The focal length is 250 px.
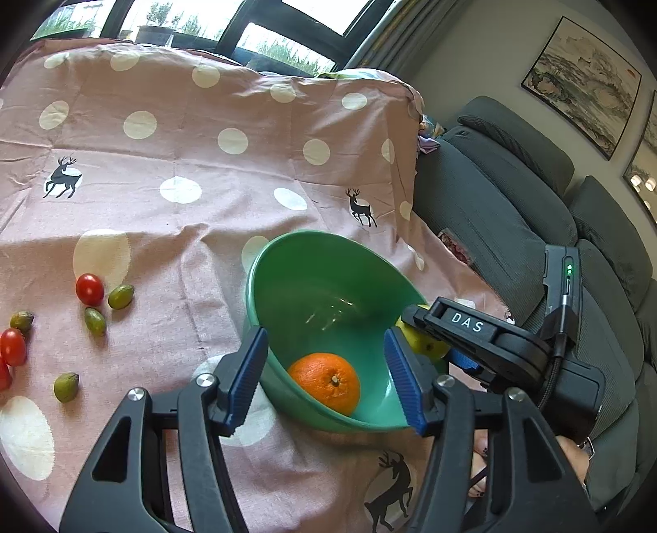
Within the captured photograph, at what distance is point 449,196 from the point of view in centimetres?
69.3

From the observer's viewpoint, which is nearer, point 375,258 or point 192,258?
point 192,258

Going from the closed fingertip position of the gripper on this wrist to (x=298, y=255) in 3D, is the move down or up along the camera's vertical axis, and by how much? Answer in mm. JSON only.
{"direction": "up", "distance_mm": 48}

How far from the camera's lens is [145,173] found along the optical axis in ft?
0.937

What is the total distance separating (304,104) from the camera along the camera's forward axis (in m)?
0.524

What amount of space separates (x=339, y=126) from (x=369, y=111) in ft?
0.301

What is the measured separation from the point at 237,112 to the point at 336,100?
27.0cm

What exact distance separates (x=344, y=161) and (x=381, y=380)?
0.490 m

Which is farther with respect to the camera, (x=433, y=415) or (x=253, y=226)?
(x=253, y=226)

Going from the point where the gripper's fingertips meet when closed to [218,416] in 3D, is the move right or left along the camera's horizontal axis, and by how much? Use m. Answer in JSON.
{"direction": "left", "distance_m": 0.035}

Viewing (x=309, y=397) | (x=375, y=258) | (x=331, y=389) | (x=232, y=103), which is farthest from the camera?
(x=232, y=103)

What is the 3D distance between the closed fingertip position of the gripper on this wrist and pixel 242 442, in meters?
0.101

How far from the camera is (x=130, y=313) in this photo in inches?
6.59

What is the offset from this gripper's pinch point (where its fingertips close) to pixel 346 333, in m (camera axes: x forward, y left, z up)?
(0.150, -0.019, -0.039)

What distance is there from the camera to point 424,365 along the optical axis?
8.8 centimetres

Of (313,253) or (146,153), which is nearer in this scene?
(313,253)

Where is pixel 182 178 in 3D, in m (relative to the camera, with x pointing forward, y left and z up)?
(0.326, 0.229, 0.140)

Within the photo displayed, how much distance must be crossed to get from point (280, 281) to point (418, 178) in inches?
26.11

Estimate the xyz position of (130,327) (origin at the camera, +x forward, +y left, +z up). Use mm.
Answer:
(159, 168, -50)

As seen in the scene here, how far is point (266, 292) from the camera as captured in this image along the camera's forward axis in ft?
0.749

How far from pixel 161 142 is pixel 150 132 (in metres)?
0.035

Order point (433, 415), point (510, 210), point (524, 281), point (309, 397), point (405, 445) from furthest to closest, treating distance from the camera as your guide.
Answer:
point (510, 210)
point (524, 281)
point (405, 445)
point (309, 397)
point (433, 415)

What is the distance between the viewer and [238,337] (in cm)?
18.3

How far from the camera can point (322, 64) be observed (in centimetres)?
109.2

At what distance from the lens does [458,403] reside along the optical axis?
2.50 inches

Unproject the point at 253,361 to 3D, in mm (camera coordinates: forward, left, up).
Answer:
(97, 32, -38)

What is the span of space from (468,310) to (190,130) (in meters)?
0.506
